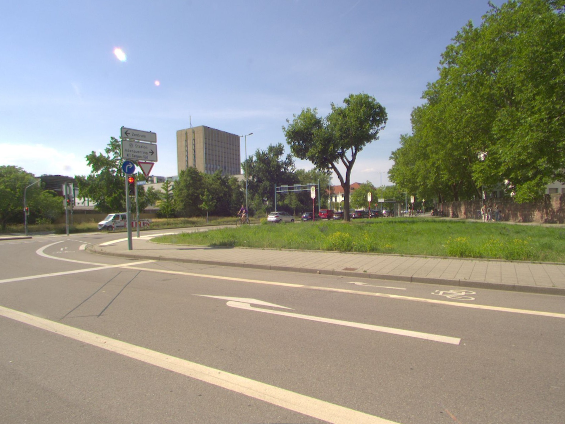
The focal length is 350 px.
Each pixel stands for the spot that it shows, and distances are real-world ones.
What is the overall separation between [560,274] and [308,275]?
5868mm

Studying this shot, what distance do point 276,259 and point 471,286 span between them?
19.0ft

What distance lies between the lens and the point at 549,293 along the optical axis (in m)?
6.74

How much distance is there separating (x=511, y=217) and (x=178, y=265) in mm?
34488

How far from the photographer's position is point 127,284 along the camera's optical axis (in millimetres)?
8038

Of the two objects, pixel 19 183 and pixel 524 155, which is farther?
pixel 19 183

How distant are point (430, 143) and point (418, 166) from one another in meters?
8.48

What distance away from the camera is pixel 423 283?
26.0 feet

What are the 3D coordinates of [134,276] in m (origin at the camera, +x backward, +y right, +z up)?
(-9.23, -3.98, -1.65)

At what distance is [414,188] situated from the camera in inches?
2233

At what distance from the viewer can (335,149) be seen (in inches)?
1100

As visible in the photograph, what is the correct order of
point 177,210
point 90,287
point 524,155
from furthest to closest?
point 177,210, point 524,155, point 90,287

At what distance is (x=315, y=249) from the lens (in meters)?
12.8

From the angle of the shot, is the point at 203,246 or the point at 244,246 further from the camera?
the point at 203,246

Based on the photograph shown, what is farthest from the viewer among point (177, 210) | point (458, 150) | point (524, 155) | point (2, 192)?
point (177, 210)

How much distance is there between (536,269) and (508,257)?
3.69 ft

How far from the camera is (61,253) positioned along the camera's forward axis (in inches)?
617

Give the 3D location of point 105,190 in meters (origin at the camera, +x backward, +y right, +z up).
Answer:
(-53.42, -27.26, 3.10)

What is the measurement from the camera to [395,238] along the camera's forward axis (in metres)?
14.6

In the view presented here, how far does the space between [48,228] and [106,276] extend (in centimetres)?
4591

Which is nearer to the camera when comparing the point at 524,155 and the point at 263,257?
the point at 263,257

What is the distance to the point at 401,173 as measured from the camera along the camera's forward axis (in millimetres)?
54669

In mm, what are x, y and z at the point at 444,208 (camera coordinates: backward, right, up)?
(-56858, 26505, 540)
